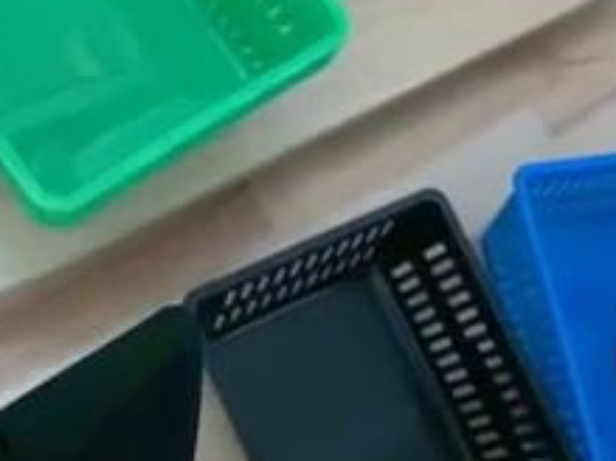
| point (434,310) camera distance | 37.9 centimeters |
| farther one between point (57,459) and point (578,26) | point (578,26) |
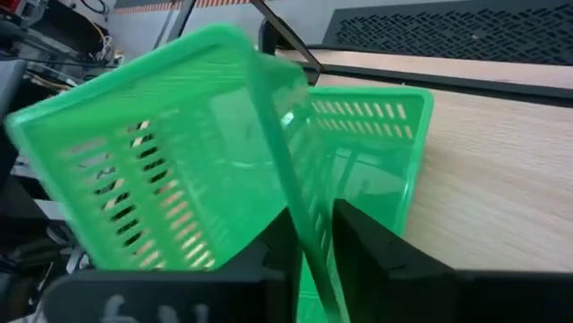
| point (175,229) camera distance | 16.1 centimeters |
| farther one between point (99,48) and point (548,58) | point (99,48) |
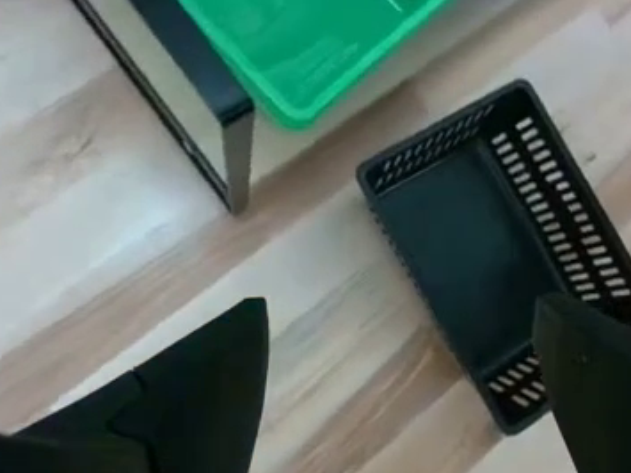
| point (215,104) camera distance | 15.4 centimeters |
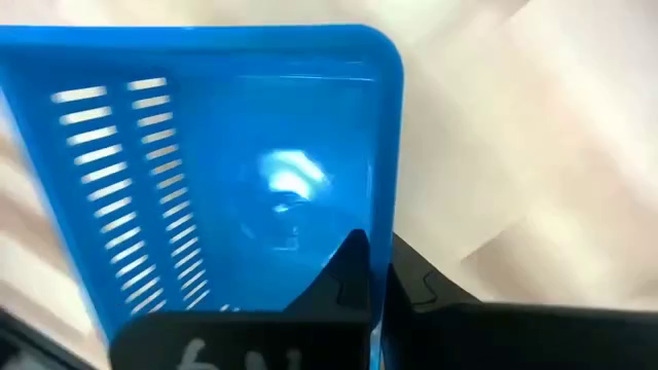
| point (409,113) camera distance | 15.0 centimeters |
